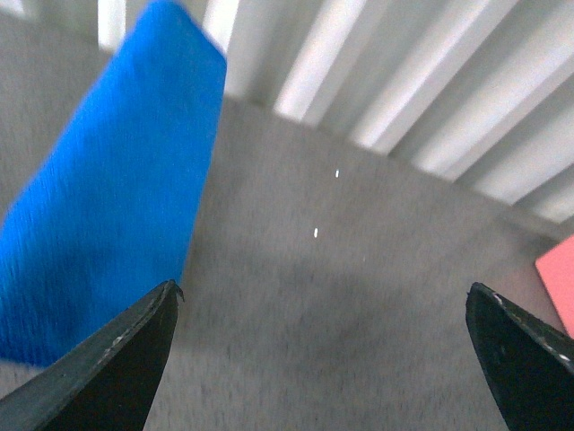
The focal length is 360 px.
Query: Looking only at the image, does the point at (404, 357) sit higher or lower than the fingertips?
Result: lower
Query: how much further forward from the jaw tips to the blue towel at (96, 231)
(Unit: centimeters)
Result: 10.2
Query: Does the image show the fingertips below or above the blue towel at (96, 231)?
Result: below
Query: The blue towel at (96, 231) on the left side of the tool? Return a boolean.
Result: true
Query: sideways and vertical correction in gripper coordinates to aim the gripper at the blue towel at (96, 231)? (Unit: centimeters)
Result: 12.1 left; 4.1 down
